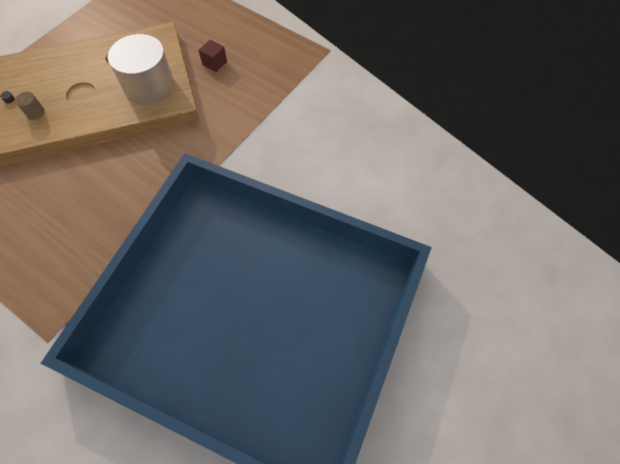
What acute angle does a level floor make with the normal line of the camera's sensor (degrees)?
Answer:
63 deg
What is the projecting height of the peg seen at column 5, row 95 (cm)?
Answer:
0.6 centimetres
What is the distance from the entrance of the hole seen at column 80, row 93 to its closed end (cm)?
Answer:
0.3 centimetres
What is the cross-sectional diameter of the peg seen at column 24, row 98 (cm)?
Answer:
1.8 centimetres
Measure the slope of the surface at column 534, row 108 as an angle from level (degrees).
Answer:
90 deg
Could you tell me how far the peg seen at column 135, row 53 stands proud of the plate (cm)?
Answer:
4.1 centimetres
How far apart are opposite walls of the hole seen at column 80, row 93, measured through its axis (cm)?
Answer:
3.0 centimetres
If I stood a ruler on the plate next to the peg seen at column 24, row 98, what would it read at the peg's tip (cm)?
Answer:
1.9 centimetres
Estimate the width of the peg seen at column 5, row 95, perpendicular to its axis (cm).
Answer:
1.1 centimetres
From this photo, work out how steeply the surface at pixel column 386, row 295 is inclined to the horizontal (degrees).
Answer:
0 deg
